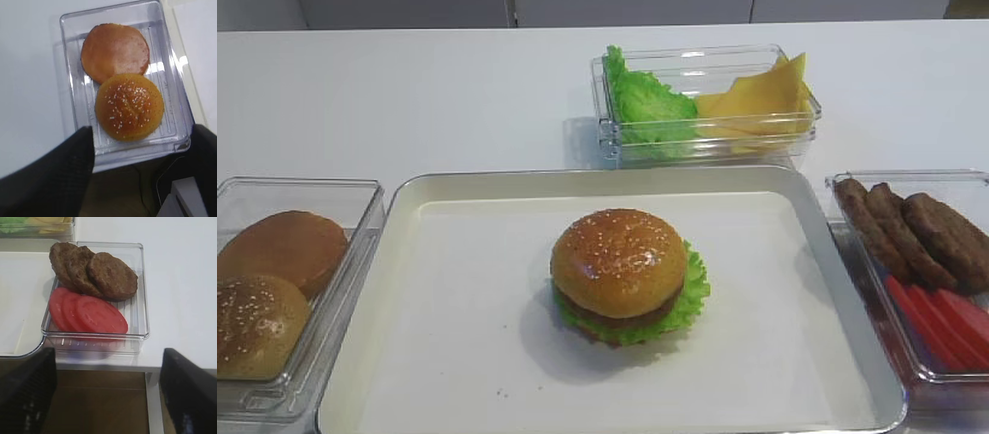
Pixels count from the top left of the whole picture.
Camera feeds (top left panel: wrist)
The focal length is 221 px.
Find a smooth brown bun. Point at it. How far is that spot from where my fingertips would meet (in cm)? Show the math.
Where the fingertips would meet: at (141, 149), depth ~ 12.1 cm
Smooth brown bun: at (114, 52), depth ~ 30.5 cm
Forward = object depth - fingertip depth = 30.5 - 12.1 = 18.4 cm
Right of the fingertips ~ -3.5 cm
Down from the fingertips ~ -9.1 cm
Total distance = sqrt(forward**2 + right**2 + down**2) = sqrt(18.4**2 + (-3.5)**2 + (-9.1)**2) = 20.8 cm
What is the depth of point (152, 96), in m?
0.28
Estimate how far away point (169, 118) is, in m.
0.31
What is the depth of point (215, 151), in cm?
8.7
